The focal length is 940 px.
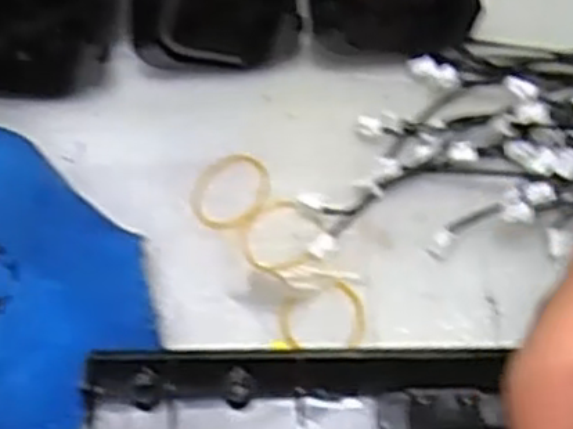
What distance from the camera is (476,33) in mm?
387

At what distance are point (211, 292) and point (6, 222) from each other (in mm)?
80

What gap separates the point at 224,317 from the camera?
13.33 inches

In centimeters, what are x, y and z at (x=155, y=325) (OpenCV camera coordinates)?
(-4.4, 3.7, 32.8)

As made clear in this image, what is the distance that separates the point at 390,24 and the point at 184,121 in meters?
0.098

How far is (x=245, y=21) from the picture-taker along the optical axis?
1.282 ft

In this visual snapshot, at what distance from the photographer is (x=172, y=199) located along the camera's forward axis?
363 mm

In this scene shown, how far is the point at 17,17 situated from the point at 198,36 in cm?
7.4

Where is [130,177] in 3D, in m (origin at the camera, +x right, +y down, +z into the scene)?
(-0.060, -0.015, 0.369)

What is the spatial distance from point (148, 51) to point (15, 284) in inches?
4.16

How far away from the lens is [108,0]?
0.366 metres

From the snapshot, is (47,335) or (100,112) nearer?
(47,335)

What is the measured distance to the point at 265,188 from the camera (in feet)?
1.187

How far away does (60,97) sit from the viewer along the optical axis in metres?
0.392

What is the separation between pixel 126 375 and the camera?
31.2 centimetres

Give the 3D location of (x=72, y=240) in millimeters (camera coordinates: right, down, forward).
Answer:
(-76, 9, 341)

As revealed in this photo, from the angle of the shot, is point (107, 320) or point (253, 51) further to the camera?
point (253, 51)

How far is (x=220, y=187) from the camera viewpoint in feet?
1.184

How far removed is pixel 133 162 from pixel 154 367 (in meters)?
0.095

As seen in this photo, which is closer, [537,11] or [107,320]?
[107,320]

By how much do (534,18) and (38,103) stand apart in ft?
0.694
